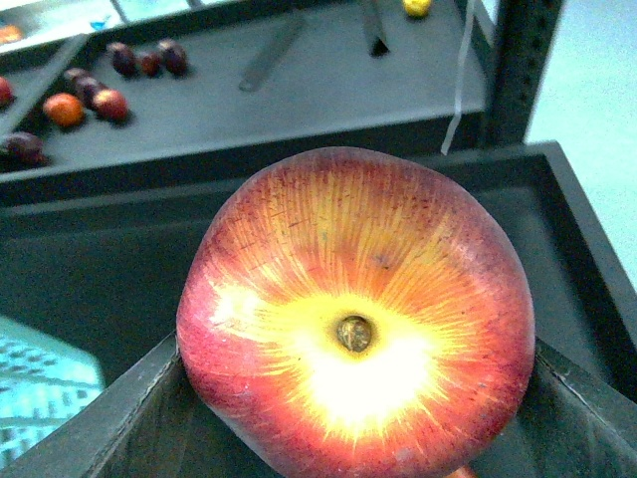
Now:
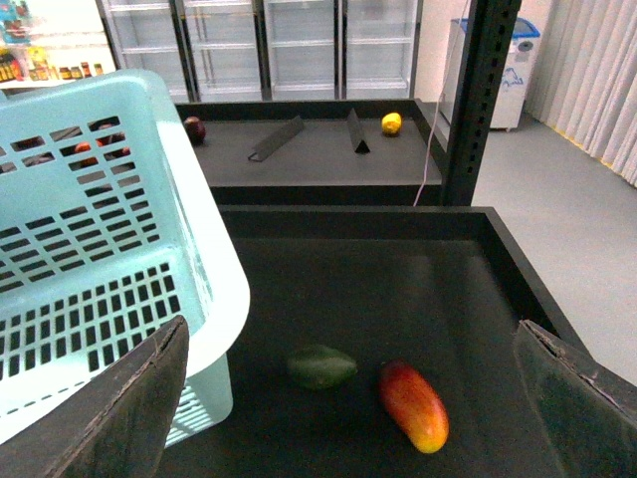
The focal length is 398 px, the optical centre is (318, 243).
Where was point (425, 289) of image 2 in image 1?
hidden
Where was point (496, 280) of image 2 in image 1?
[562, 256]
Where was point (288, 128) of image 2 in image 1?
[284, 34]
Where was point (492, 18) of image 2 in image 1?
out of view
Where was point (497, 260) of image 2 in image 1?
[565, 228]
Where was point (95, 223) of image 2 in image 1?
out of view
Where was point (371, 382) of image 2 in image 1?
hidden
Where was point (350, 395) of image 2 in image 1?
hidden
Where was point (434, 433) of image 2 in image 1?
out of view
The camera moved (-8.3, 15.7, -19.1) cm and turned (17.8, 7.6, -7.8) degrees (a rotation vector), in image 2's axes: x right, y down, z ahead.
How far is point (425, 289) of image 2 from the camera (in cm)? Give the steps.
Match in image 1: hidden, so can't triangulate
Estimated depth ~ 72.1 cm
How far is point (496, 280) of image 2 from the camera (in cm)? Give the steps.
Match in image 1: (562, 256)
Lens distortion: small
Corrected for the turn = (562, 256) rotated by (-17.8, -7.6, 7.8) degrees = (496, 410)
Shift in y = 410 - 280 = 130 px
Pixels from centre = 410 - 243 = 167 px
Depth = (focal length * move down - pixels from centre * move ahead) / shift = (398 * 15.7 - 167 * (-19.1)) / 130 = (6248.6 - (-3189.7)) / 130 = 9438.3 / 130 = 72.6 cm
